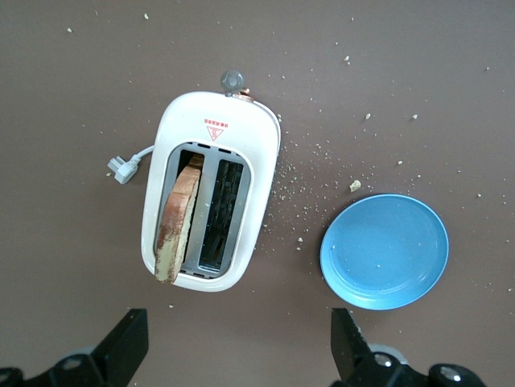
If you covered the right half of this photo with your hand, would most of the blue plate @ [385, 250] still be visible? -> no
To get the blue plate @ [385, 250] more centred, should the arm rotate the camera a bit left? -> no
